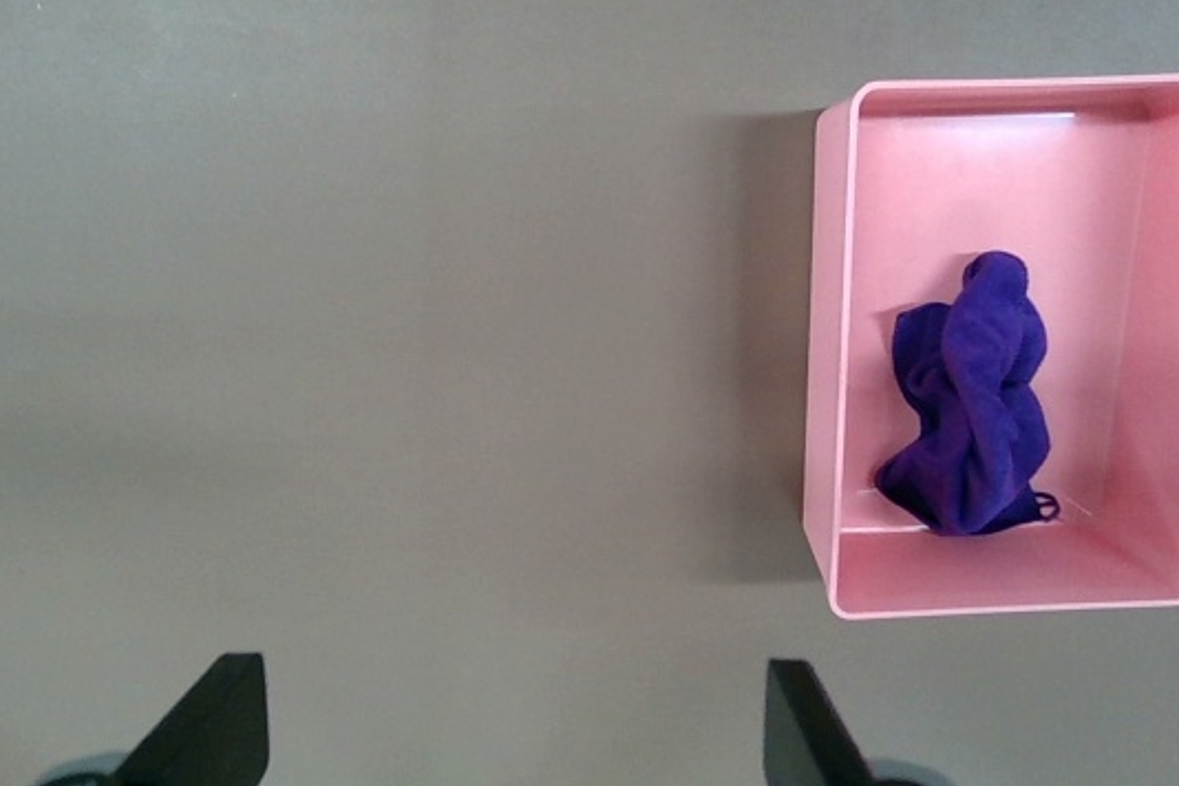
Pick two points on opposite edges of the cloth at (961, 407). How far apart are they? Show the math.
Actual span: about 15.4 cm
Endpoints: (955, 298), (968, 534)
Apparent span = sqrt((968 - 955)^2 + (534 - 298)^2) = 236 px
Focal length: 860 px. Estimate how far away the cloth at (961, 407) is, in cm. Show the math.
Distance = focal length * actual span / apparent span = 860 * 15.4 / 236 = 56.1 cm
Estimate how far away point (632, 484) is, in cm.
61.6
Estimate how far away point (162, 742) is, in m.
0.120
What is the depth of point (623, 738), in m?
0.670
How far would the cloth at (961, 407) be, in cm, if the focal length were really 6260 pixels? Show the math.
Distance = focal length * actual span / apparent span = 6260 * 15.4 / 236 = 408.5 cm
